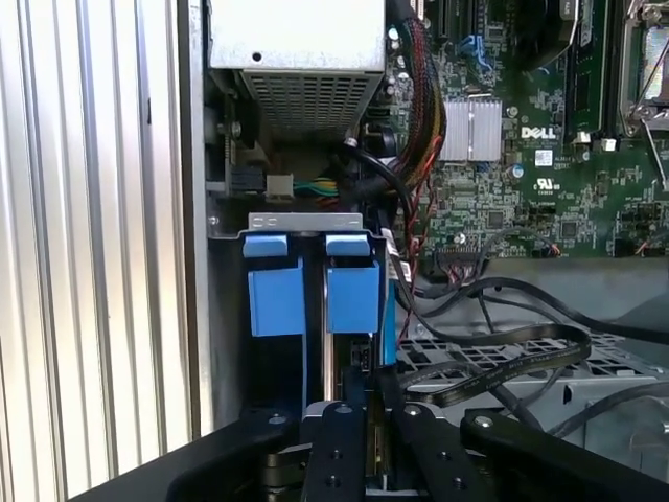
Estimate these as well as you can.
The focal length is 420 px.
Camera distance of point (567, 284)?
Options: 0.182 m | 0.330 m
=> 0.330 m
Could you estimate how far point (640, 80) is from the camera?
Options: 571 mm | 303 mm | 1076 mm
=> 303 mm
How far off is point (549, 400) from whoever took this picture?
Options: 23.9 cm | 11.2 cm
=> 23.9 cm
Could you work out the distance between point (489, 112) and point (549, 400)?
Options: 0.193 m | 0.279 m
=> 0.193 m
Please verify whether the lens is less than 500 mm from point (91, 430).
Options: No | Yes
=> Yes
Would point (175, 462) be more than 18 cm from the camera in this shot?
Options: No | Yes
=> No
